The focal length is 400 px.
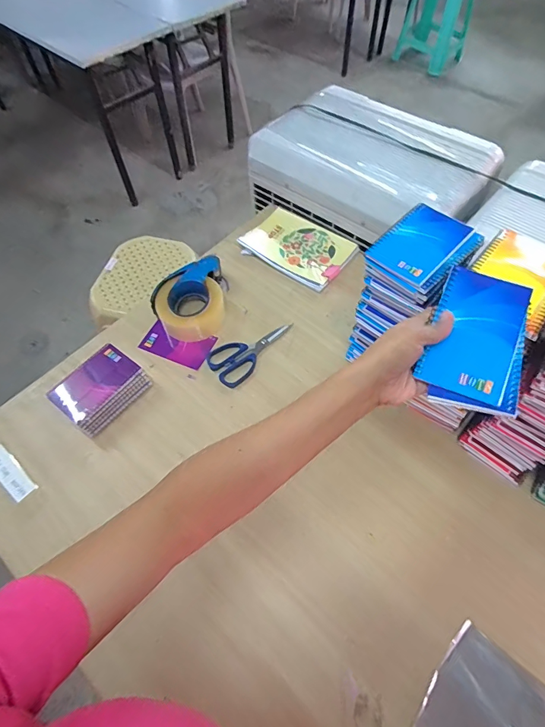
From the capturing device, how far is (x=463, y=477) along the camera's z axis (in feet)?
2.150

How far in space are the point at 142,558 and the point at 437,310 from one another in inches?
14.35

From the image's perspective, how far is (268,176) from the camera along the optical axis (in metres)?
1.001

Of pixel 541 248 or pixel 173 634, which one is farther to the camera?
pixel 541 248

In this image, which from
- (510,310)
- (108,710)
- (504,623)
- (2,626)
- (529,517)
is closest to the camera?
(2,626)

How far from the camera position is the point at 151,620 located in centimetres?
55.3

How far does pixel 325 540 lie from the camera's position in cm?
61.3

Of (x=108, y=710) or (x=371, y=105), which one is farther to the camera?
(x=371, y=105)

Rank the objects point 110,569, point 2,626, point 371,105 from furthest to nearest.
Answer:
point 371,105, point 110,569, point 2,626

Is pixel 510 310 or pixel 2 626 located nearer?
pixel 2 626

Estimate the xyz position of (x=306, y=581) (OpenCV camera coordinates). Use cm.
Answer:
(4.9, 32.0, 59.1)

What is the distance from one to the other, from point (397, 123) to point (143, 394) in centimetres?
92.3

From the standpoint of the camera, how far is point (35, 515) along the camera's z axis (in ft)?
2.101

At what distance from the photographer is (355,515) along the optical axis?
2.054 ft

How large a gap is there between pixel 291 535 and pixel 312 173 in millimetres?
775

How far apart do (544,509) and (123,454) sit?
682 mm

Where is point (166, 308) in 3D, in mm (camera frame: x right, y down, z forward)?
(-210, -109, 798)

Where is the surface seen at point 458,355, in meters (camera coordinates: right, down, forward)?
(0.189, -0.008, 0.410)

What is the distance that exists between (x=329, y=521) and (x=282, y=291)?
466 mm

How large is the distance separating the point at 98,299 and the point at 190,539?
3.559 ft

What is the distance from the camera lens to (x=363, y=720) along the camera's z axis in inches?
19.88

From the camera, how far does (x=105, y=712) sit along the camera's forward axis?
24.6 cm

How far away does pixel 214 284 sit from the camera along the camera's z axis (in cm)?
79.3
